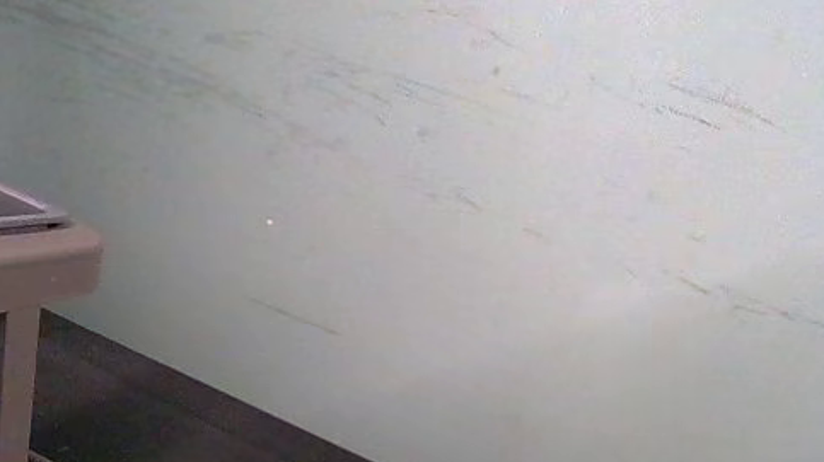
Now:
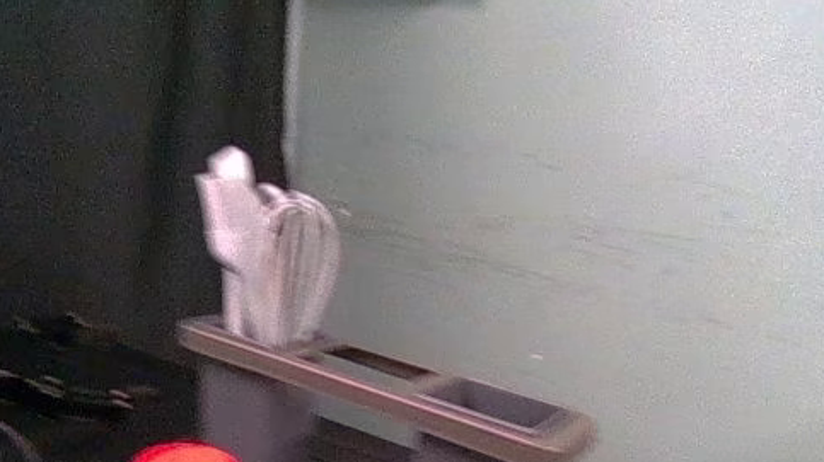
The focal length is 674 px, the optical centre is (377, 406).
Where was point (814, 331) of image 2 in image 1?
[569, 227]
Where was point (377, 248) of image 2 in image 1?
[79, 49]
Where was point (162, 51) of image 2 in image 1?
out of view
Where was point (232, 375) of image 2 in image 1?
out of view
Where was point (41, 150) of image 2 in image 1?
out of view
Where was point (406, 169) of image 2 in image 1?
out of view
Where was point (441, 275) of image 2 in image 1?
[159, 100]
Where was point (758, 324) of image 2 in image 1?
[513, 212]
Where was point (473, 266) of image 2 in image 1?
[200, 94]
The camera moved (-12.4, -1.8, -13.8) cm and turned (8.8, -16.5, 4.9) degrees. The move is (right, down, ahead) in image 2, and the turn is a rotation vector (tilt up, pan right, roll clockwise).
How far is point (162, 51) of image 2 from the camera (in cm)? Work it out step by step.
Match in image 1: out of view, so can't triangulate
Estimated depth ≈ 86.0 cm
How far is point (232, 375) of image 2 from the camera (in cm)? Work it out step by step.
Match in image 1: out of view, so can't triangulate
Estimated depth ≈ 38.8 cm
